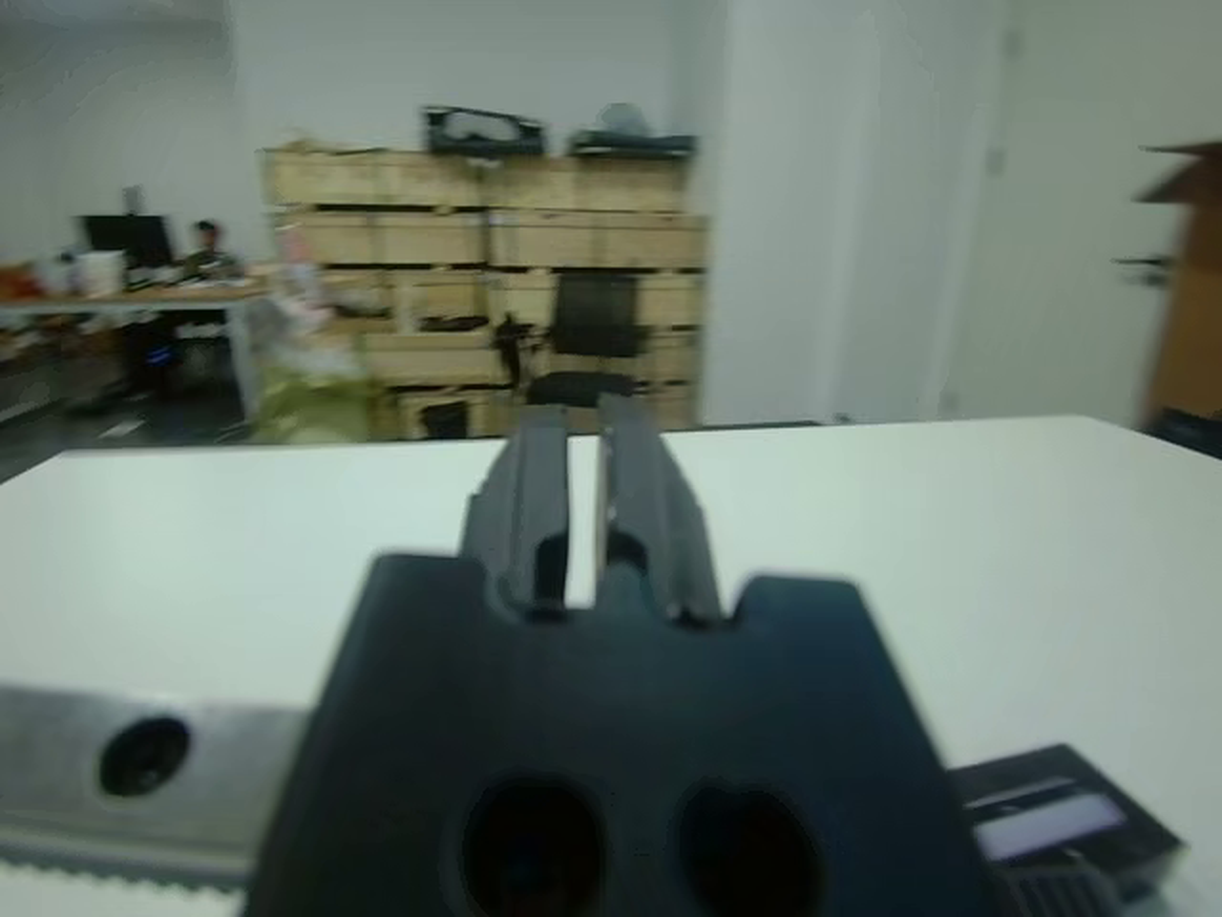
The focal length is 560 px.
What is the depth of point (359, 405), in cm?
217.0
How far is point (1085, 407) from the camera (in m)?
1.90
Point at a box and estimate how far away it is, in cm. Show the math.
Position in the image: (409, 237)
Edges: (377, 239), (482, 239)
Size in the image = 482 − 377 = 105 px
Actual size ≈ 46.7 cm
Depth = focal length × actual size ÷ size in the image = 560 × 46.7 ÷ 105 = 249.1 cm
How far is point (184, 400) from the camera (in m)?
3.16
